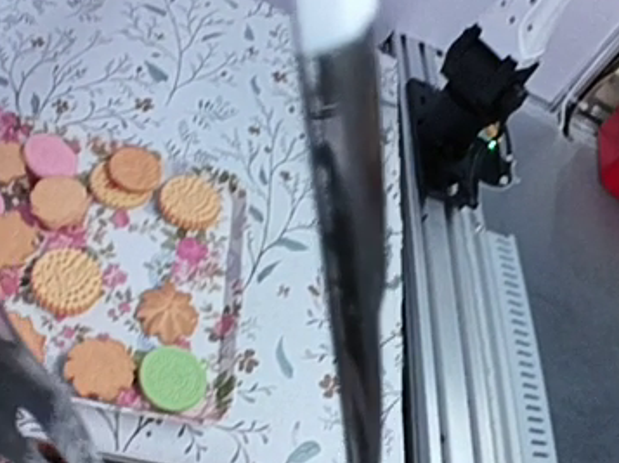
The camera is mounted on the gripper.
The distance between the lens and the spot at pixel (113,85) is 50.4 cm.
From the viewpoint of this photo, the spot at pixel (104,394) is 32.0 cm away.
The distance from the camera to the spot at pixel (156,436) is 33.7 cm.
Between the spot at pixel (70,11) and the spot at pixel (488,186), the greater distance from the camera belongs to the spot at pixel (488,186).
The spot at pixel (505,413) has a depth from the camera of 45.0 cm.
